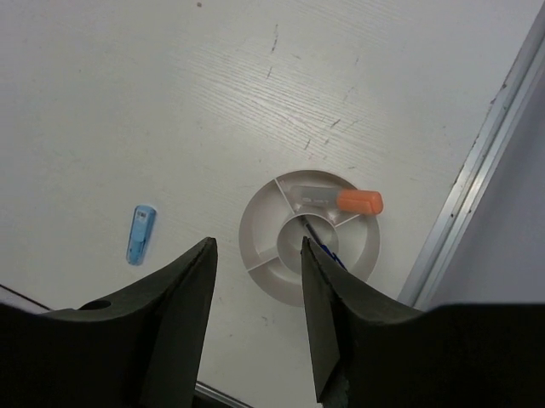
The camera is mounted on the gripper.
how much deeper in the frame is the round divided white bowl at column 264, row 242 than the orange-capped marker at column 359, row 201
10.2cm
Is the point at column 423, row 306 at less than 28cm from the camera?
No
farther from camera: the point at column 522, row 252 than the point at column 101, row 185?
No
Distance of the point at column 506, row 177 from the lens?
40.5cm
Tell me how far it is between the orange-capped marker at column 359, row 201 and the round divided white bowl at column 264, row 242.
14.7cm
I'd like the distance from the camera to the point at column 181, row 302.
9.3cm
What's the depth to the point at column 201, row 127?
44.3cm
